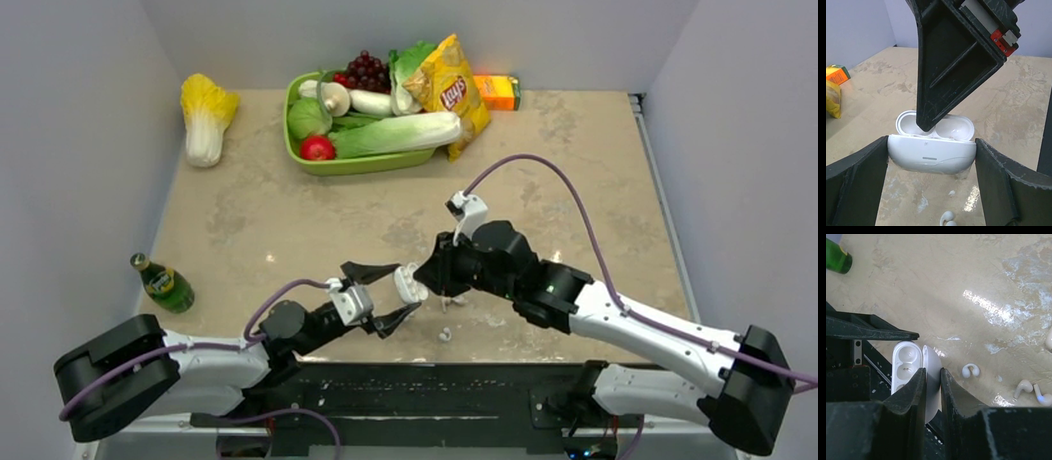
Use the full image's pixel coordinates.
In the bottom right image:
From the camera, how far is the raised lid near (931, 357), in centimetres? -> Looks like 14.4 cm.
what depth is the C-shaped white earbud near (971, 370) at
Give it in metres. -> Its depth is about 0.305 m.
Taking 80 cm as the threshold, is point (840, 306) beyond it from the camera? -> no
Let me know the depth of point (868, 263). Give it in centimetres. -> 46.2 cm from the camera.
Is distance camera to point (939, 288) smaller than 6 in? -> no
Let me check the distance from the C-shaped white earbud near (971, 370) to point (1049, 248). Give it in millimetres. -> It's about 212 mm.
